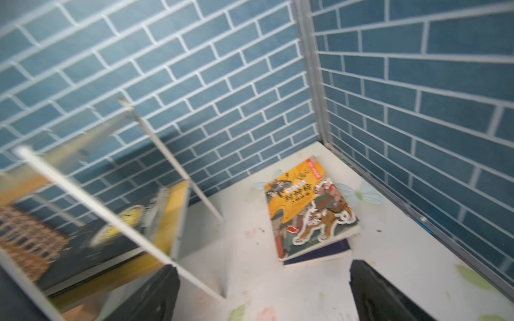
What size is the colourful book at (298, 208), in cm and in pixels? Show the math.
Actual span ≈ 17.1 cm
Edge pixels: (270, 219), (340, 193)
Apparent span = sqrt((340 - 270)^2 + (219 - 193)^2) = 75 px
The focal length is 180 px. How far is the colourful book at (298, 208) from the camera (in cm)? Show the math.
Distance from the camera = focal length * actual span / apparent span = 180 * 17.1 / 75 = 41.0 cm
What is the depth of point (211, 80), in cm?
50.2
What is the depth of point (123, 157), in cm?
55.7
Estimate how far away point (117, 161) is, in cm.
55.9
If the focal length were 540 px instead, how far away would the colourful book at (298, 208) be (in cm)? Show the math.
Distance from the camera = focal length * actual span / apparent span = 540 * 17.1 / 75 = 123.1 cm
